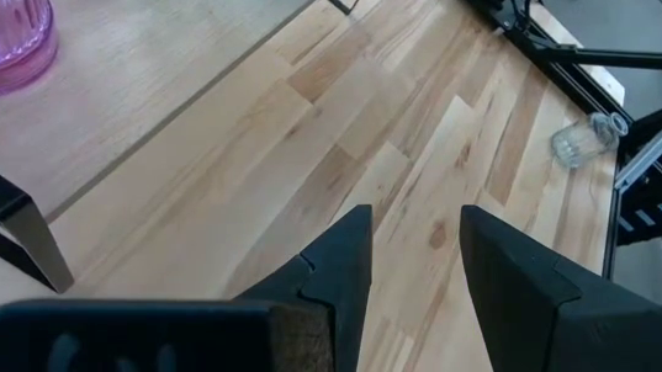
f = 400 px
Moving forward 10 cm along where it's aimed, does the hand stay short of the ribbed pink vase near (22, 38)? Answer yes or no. no
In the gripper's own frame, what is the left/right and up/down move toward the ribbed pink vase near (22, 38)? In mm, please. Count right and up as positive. (-159, 44)
